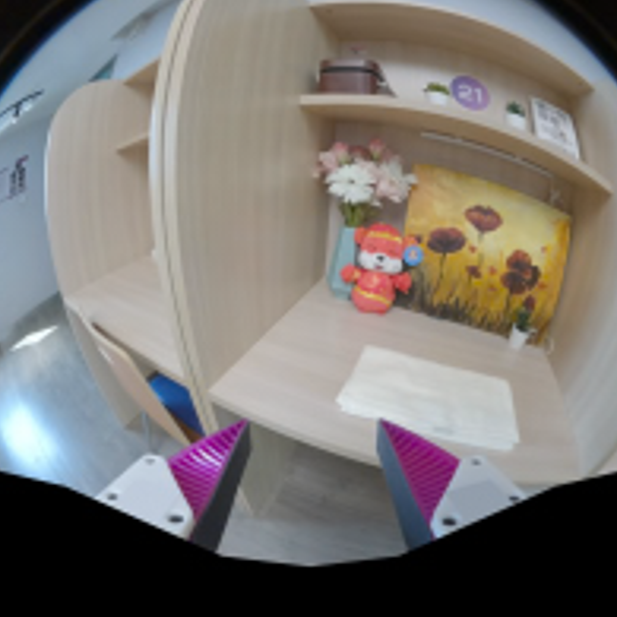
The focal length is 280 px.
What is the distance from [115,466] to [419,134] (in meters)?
1.67

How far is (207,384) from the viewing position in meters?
0.44

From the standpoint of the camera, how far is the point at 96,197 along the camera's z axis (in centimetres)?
71.1

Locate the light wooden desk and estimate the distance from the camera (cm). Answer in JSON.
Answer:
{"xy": [289, 368], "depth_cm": 50.7}

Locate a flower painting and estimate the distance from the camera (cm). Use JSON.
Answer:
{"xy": [485, 248], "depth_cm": 58.8}

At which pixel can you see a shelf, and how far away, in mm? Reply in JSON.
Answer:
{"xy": [463, 121], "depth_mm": 368}

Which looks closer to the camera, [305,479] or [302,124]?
[302,124]

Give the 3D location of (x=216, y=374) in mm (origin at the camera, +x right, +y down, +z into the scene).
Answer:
(-162, 116, 461)

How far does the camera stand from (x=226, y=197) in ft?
1.23

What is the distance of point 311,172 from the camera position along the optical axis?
60.9cm

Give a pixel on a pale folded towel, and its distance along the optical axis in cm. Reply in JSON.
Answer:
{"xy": [428, 397], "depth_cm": 43.4}

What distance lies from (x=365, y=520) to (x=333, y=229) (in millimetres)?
1063

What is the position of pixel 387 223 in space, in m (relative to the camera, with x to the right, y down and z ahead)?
(0.213, -0.231, 0.703)

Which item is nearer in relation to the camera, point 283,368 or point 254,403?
point 254,403

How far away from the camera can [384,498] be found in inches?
35.48

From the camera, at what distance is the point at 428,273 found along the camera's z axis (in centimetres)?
66.7

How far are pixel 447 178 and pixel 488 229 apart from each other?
0.17 metres

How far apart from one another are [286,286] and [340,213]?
11.72 inches

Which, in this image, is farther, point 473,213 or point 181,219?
point 473,213

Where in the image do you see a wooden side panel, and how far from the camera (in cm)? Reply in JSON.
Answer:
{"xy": [216, 153], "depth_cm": 32.4}

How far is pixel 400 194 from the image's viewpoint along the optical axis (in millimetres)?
594

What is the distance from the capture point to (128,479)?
7.1 centimetres
